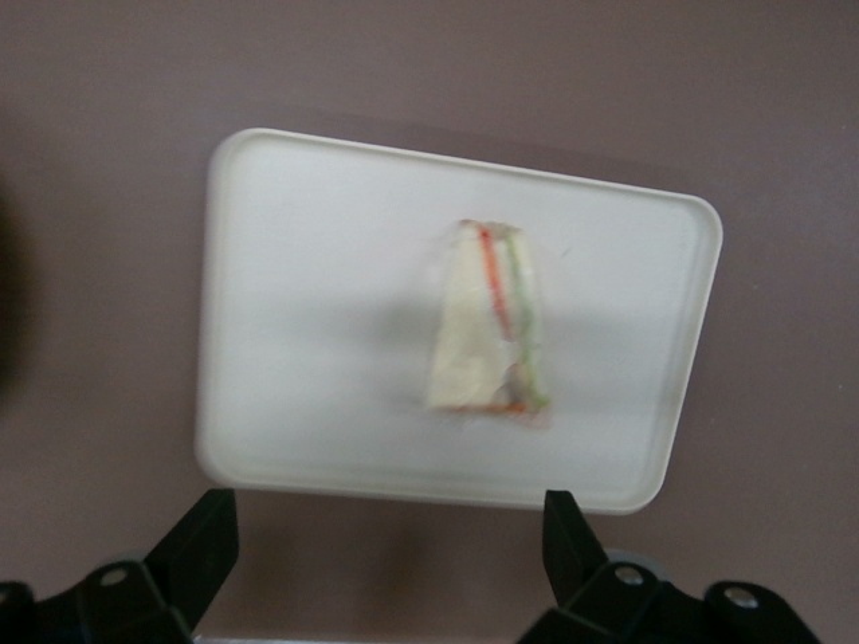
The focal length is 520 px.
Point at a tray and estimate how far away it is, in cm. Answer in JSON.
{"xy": [309, 269], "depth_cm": 38.1}
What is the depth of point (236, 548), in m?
0.160
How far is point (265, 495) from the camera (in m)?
0.418
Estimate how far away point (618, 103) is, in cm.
37.7
